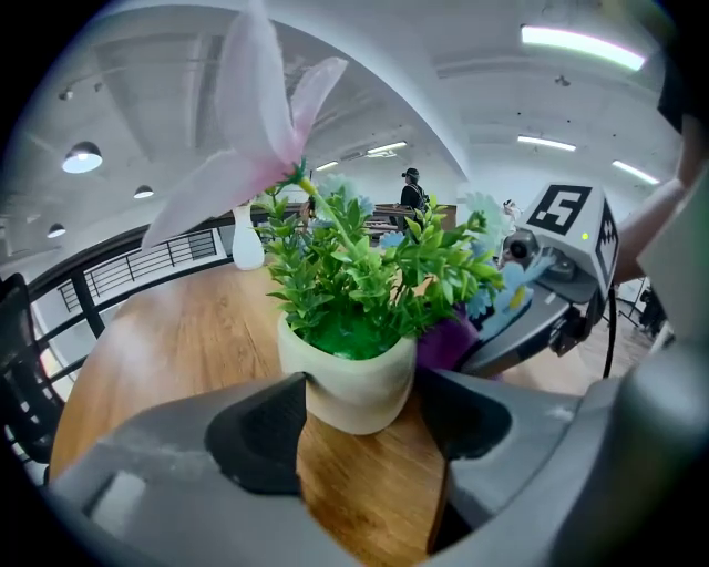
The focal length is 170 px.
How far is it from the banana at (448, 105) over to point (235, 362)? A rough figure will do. Not found.
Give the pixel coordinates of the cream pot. (352, 382)
